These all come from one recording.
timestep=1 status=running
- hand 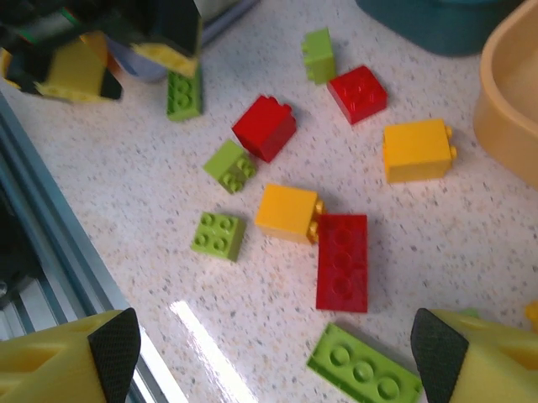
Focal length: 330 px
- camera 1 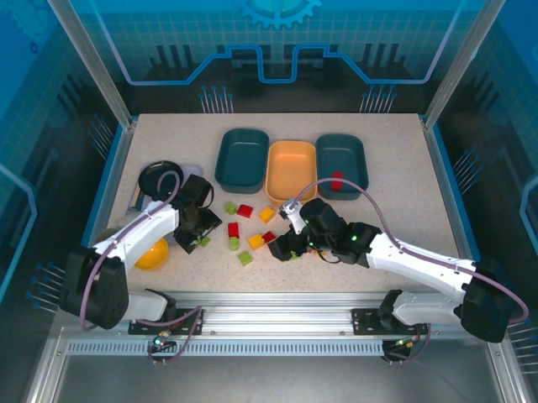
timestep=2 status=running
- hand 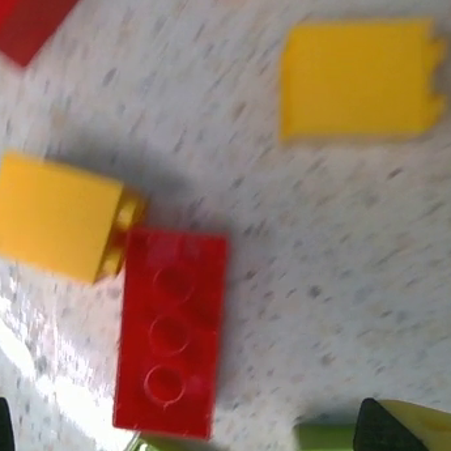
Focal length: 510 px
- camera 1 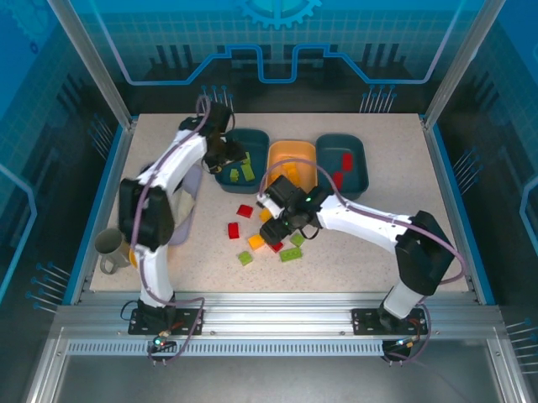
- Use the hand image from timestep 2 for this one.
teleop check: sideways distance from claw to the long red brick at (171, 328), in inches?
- Left: 0.1 inches
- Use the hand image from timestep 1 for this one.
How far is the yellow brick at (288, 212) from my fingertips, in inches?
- 5.3 inches
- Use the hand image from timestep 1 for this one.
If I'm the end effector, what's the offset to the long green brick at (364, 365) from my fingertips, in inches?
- Right: 2.2 inches, down: 4.1 inches, forward: 2.6 inches
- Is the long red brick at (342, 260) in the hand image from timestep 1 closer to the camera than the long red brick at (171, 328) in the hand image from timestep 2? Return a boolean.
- False
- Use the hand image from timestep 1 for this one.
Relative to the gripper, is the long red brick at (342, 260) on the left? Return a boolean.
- False
